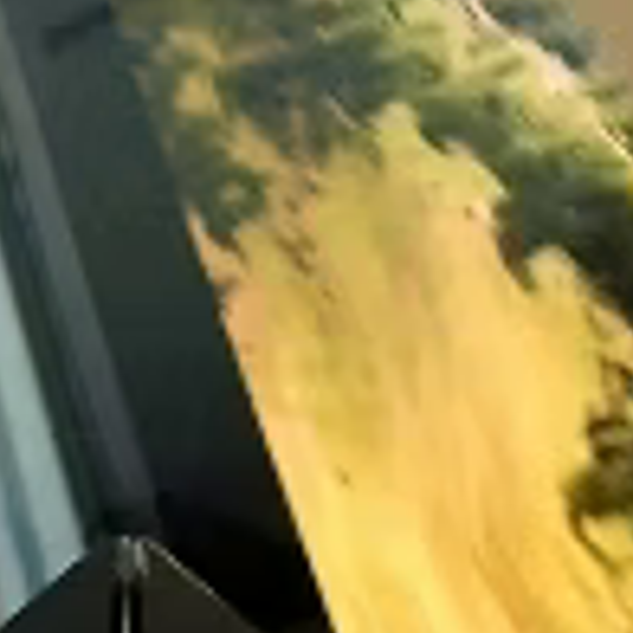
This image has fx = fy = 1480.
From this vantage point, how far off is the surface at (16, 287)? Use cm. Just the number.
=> 53.9
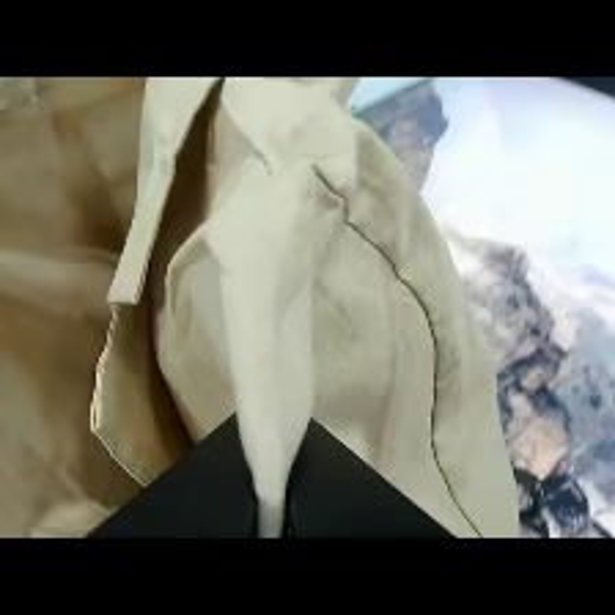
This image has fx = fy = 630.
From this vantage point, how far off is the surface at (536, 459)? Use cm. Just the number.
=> 54.6
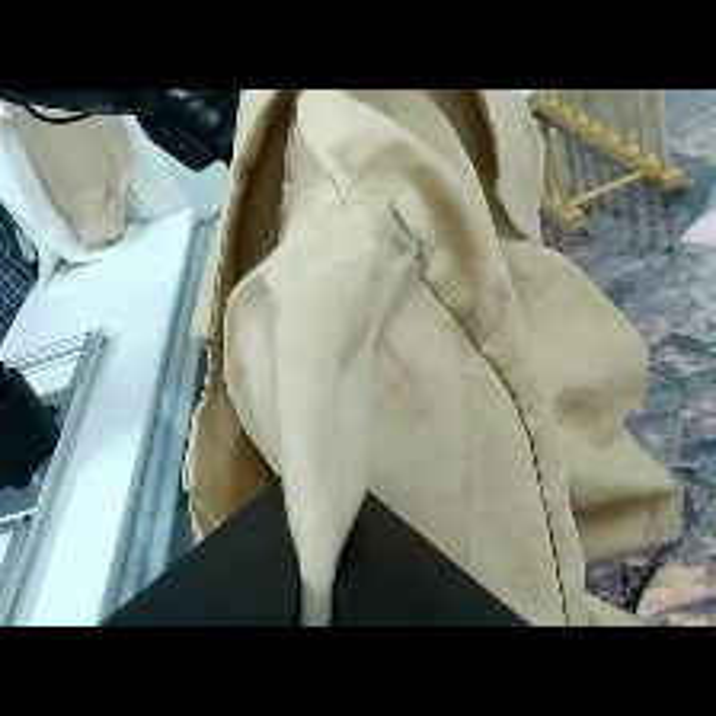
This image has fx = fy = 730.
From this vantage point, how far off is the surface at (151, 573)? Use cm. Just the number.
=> 58.3
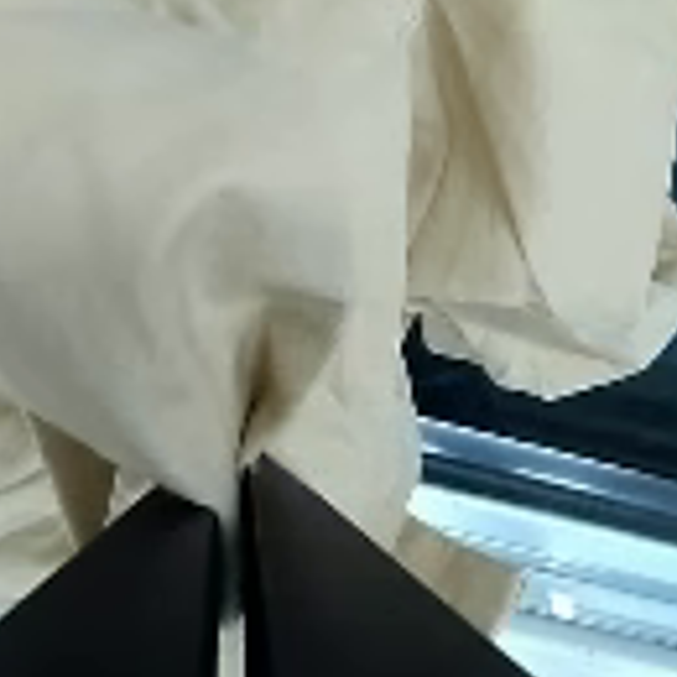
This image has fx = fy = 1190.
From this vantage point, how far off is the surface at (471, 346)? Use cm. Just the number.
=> 39.4
